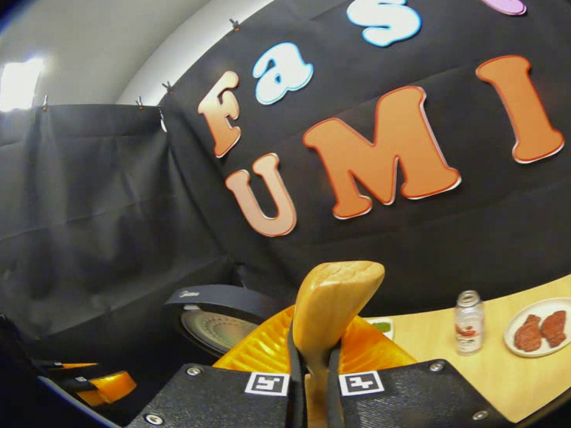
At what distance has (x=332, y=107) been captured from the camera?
619 millimetres

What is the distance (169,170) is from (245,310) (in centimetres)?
100.5

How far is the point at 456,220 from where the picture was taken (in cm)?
51.5

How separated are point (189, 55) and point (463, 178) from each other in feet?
4.24

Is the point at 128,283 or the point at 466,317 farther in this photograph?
the point at 128,283

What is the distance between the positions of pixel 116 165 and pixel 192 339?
2.915ft

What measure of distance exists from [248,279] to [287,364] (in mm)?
1006

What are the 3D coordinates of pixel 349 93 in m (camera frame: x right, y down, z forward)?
(0.165, -0.363, 0.579)

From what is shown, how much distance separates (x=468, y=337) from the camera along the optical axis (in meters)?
0.32

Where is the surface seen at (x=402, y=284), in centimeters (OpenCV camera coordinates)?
(33.5, 24.2, 64.6)

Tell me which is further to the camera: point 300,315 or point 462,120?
point 462,120

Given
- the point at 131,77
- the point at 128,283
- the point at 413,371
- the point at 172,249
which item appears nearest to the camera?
the point at 413,371

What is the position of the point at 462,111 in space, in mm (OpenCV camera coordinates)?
(409, -266, 427)

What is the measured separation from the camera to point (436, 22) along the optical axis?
14.42 inches

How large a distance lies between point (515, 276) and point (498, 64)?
0.62 meters

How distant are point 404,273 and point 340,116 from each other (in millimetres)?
531

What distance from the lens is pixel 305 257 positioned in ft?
2.71

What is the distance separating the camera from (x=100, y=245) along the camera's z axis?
0.73 metres

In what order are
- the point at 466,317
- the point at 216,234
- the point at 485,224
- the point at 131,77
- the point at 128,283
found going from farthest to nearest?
the point at 131,77 > the point at 216,234 > the point at 128,283 > the point at 485,224 > the point at 466,317

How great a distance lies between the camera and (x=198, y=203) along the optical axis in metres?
1.10

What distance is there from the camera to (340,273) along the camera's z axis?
0.10 metres

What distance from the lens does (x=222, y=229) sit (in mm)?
1044

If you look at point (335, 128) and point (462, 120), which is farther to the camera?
point (335, 128)
